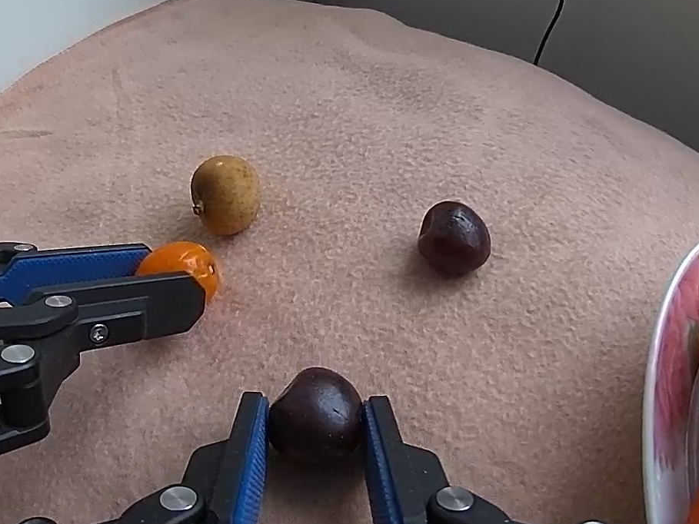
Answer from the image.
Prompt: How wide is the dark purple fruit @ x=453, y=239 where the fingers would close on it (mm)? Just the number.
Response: 25

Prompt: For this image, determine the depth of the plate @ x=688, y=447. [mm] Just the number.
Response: 92

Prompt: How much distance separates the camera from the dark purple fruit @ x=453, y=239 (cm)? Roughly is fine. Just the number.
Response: 15

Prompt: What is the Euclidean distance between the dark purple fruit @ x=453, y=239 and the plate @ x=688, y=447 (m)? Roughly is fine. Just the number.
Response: 0.10

